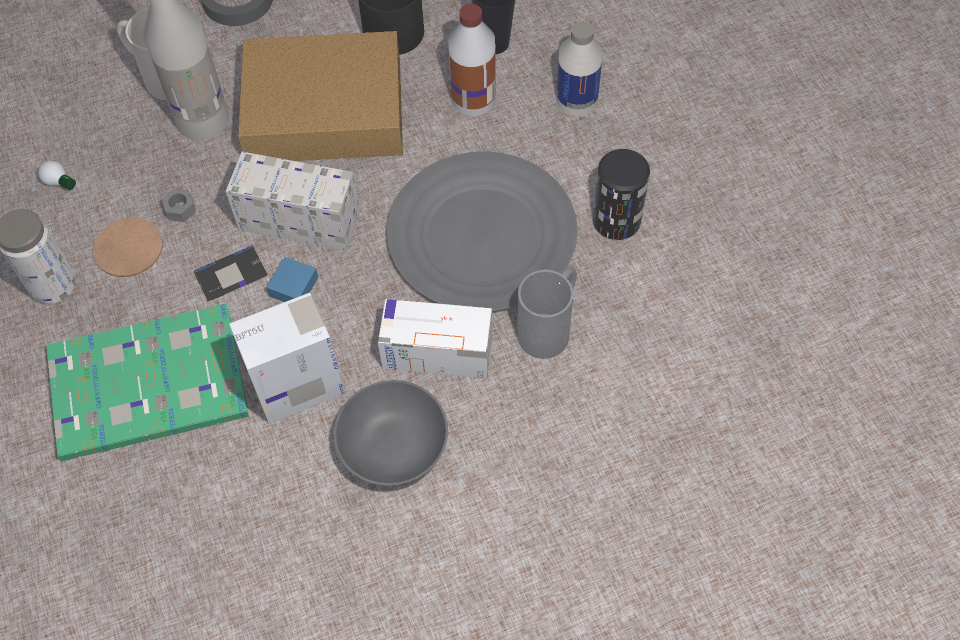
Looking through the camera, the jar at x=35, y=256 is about 5.0 ft away.
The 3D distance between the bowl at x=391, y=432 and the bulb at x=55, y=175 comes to 2.0 ft.
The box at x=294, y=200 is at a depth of 5.2 ft.
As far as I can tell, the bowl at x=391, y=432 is 5.0 ft from the camera.
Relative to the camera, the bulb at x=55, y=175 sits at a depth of 5.6 ft.
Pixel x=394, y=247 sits 5.4 ft from the camera.
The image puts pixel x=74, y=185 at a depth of 5.6 ft.
